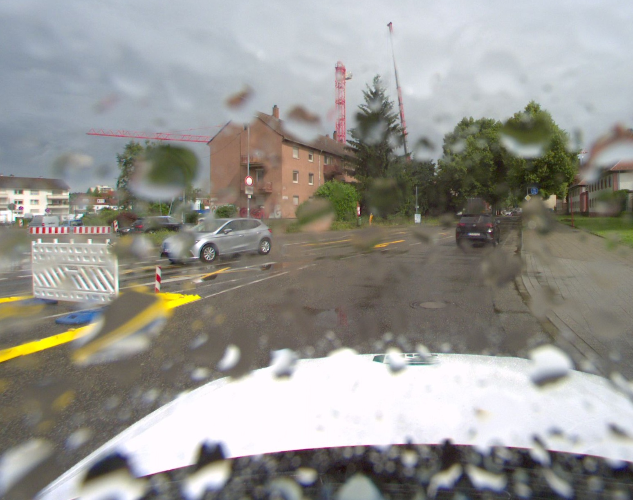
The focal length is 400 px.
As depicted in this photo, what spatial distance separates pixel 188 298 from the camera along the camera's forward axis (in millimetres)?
7739

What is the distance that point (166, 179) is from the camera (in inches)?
2493

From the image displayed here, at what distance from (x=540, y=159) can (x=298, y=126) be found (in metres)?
35.3

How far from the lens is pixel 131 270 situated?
792cm

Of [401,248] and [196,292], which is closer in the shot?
[196,292]

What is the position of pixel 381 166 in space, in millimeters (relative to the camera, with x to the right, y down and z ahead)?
(8000, -9934, 46951)

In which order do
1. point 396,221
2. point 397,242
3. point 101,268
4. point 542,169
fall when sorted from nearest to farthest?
point 101,268 < point 397,242 < point 542,169 < point 396,221

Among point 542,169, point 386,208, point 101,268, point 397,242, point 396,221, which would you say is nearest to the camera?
point 101,268

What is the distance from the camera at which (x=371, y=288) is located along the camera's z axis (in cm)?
794

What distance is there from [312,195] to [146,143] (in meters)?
32.0

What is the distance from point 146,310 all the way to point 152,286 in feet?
2.70

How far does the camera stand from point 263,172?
47423 mm

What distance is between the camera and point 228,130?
45548 millimetres

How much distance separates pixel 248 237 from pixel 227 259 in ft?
3.60

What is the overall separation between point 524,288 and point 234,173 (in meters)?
41.1

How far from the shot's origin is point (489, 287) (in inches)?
308

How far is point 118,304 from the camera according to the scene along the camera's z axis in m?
7.09

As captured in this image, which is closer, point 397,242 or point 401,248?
point 401,248

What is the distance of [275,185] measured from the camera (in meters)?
43.2

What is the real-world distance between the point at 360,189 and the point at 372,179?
171 inches

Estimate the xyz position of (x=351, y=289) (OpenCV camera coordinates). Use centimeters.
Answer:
(74, 77, 803)

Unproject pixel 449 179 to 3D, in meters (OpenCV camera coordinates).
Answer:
(19.06, -9.88, 53.74)

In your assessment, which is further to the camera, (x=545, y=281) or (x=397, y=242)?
(x=397, y=242)
